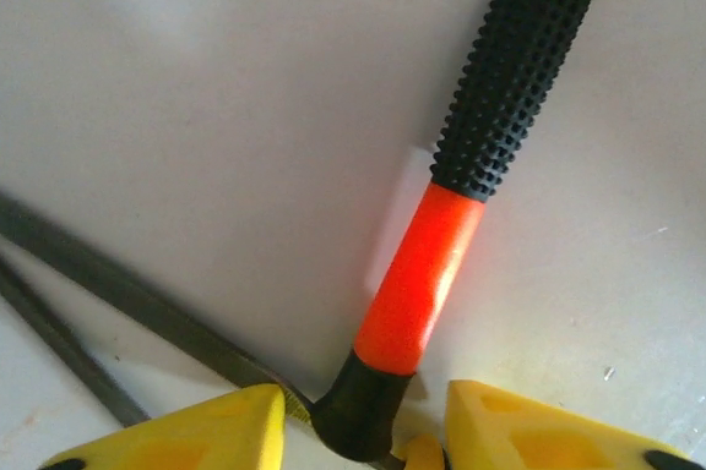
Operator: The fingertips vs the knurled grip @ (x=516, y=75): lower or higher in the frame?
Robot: lower
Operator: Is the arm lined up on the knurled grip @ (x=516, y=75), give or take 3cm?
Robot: no
